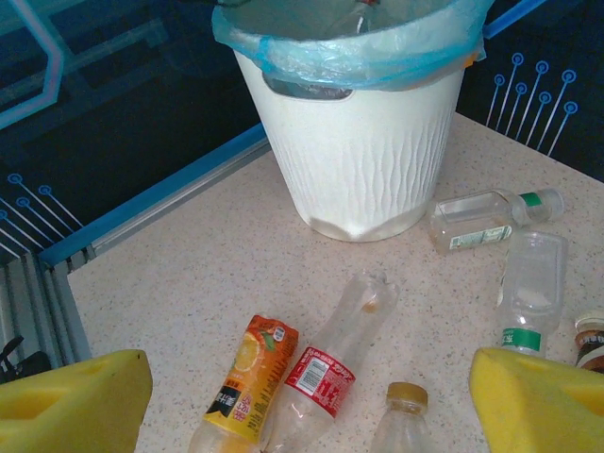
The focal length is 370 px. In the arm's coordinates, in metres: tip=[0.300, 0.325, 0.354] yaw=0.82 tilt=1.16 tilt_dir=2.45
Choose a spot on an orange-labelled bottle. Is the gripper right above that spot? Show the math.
Orange-labelled bottle: pixel (246, 377)
Going straight down, the gripper lands: below the picture
Error right in the picture: about -0.107 m
Error up in the picture: about 0.094 m
Picture right, in the arm's axes = (cos(yaw), sin(yaw)) = (cos(0.82), sin(0.82)) = (0.682, 0.731)
Picture up, in the arm's axes = (-sin(yaw), cos(yaw)) = (-0.731, 0.682)
Move = error right * picture right + error up * picture up = -0.107 * (0.682, 0.731) + 0.094 * (-0.731, 0.682) = (-0.142, -0.014) m
Target = tip + move = (0.300, 0.325) + (-0.142, -0.014) = (0.158, 0.311) m
Distance to move = sqrt((-0.142)^2 + (-0.014)^2) = 0.143 m
Lined up (within 0.02 m)? 0.143 >= 0.02, so no
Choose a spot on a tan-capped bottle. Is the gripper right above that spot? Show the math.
Tan-capped bottle: pixel (406, 406)
Going straight down, the gripper lands: below the picture
Error right in the picture: about 0.050 m
Error up in the picture: about 0.063 m
Picture right, in the arm's axes = (cos(yaw), sin(yaw)) = (cos(0.82), sin(0.82)) = (0.682, 0.731)
Picture up, in the arm's axes = (-sin(yaw), cos(yaw)) = (-0.731, 0.682)
Move = error right * picture right + error up * picture up = 0.050 * (0.682, 0.731) + 0.063 * (-0.731, 0.682) = (-0.012, 0.080) m
Target = tip + move = (0.300, 0.325) + (-0.012, 0.080) = (0.288, 0.405) m
Distance to move = sqrt((-0.012)^2 + 0.080^2) = 0.081 m
Lined up (within 0.02 m)? 0.081 >= 0.02, so no
